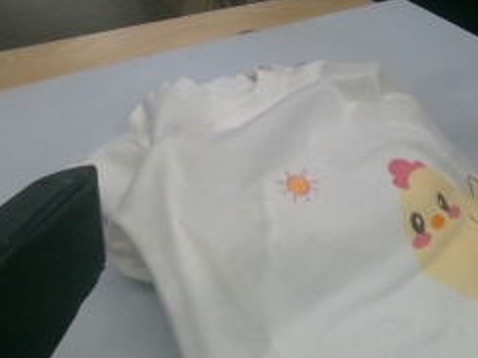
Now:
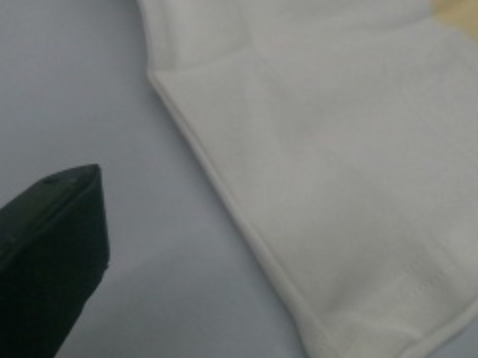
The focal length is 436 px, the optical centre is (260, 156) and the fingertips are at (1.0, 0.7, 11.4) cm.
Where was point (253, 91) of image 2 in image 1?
out of view
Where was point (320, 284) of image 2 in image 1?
out of view
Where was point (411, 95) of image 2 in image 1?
out of view
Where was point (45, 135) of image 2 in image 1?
out of view
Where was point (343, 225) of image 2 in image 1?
out of view
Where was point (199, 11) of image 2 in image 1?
[224, 326]
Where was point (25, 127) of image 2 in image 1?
out of view
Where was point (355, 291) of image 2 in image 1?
out of view
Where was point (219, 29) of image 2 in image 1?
[242, 337]
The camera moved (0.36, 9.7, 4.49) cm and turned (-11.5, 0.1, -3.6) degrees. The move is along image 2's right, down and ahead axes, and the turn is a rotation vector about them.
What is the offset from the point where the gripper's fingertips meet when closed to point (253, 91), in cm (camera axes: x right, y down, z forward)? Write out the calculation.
Same point in image 1: out of view, so can't triangulate
Depth ≈ 17.0 cm
Right of the camera = (x - centre x) * depth / focal length = (253 - 260) * 17.0 / 436 = -0.3 cm
Down from the camera = (y - centre y) * depth / focal length = (91 - 156) * 17.0 / 436 = -2.5 cm
Offset = (right, down, depth) - fingertips = (-0.3, -2.5, 17.0) - (1.0, 0.7, 11.4) = (-1.3, -3.2, 5.6) cm
Is that point where the fingertips would close? no
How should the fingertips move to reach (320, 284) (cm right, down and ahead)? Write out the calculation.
Same point in image 1: out of view, so can't triangulate
Depth ≈ 12.8 cm
Right of the camera = (x - centre x) * depth / focal length = (320 - 260) * 12.8 / 436 = 1.8 cm
Down from the camera = (y - centre y) * depth / focal length = (284 - 156) * 12.8 / 436 = 3.8 cm
Offset = (right, down, depth) - fingertips = (1.8, 3.8, 12.8) - (1.0, 0.7, 11.4) = (0.8, 3.1, 1.4) cm
Is that point where the fingertips would close? no
